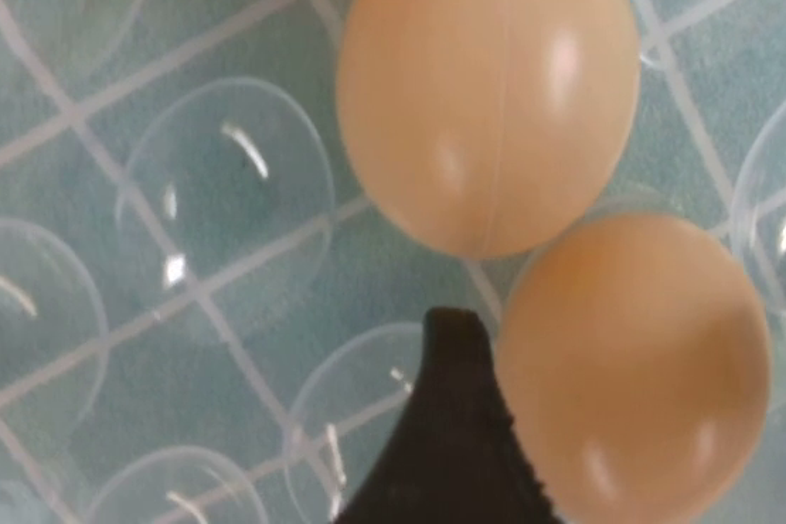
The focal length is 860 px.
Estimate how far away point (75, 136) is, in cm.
15.3
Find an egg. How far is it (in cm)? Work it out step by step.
Position in the image: (489, 74)
Edge pixels: (341, 46), (634, 105)
Apparent size = sqrt((634 - 341)^2 + (105 - 46)^2) = 299 px
True size: about 4.1 cm
Distance from the camera = focal length * true size / apparent size = 860 * 4.1 / 299 = 11.8 cm
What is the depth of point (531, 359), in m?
0.136
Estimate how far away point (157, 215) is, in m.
0.157
